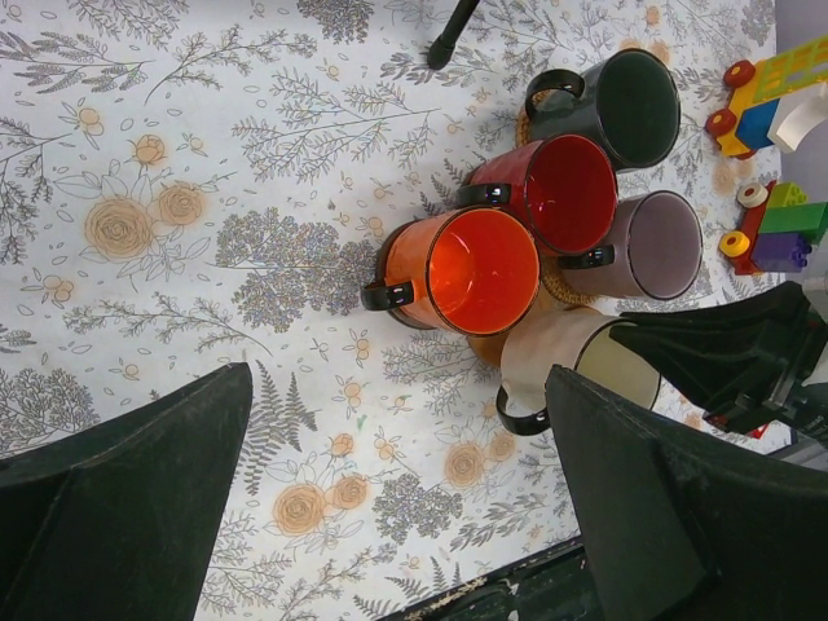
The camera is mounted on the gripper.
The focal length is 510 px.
Prompt: Suppose the dark green cup near (622, 104) is rotated so it points at the orange cup near (461, 271). Does it then point right or left in the camera's view?
Response: Left

Prompt: In the camera image, which side of the orange cup near (461, 271), right or left, is the one farther from the gripper?
Response: Right

Prompt: To look directly at the dark green cup near (622, 104), should a person sharing the camera's viewpoint turn right or left?
Response: Right

Prompt: Pushed sideways the long way to the frame's border, which border does the red cup near (553, 184) hit, right or left?
Response: Left

